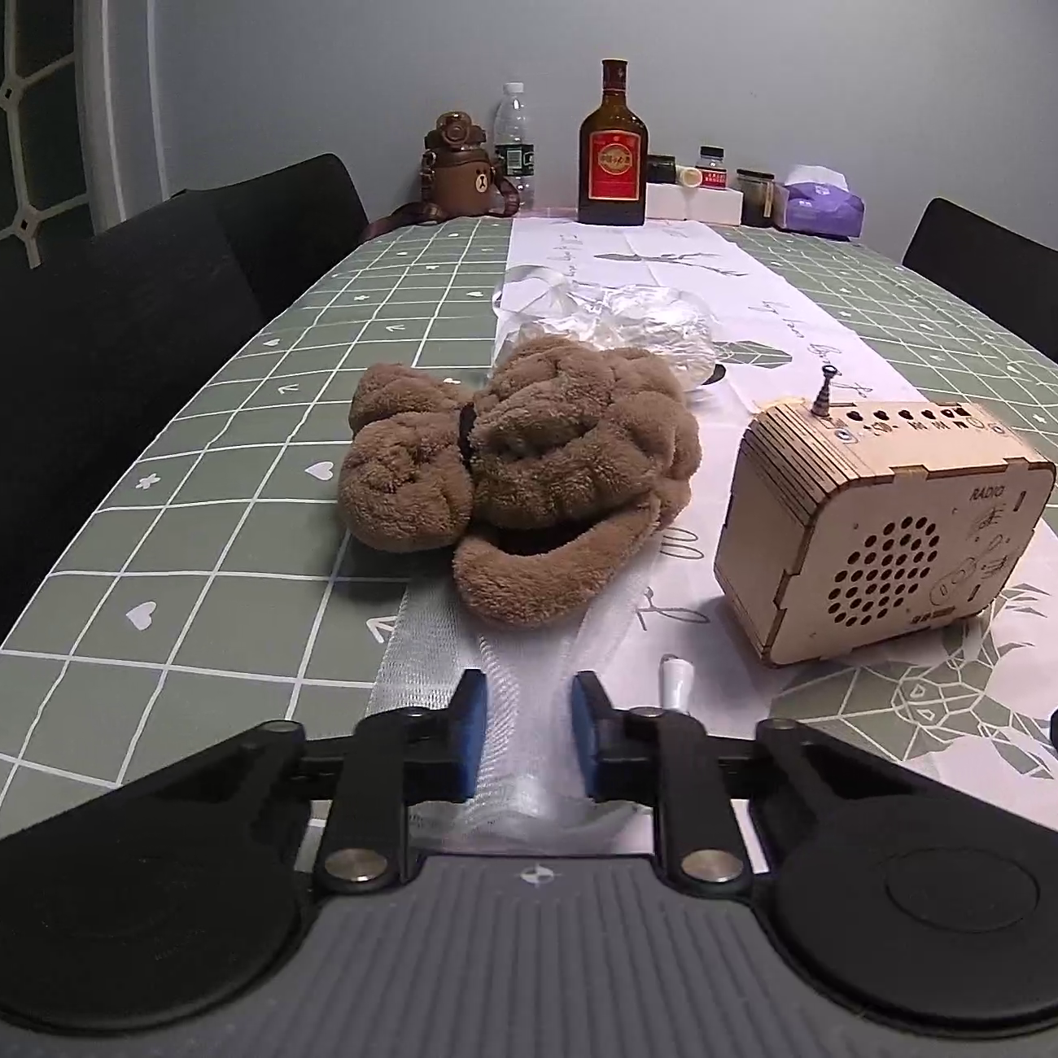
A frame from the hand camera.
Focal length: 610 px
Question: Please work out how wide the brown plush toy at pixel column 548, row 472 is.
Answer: 118 millimetres

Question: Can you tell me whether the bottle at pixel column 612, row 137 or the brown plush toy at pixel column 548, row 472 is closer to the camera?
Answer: The brown plush toy

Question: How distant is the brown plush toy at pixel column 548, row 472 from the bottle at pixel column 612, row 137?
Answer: 740 millimetres

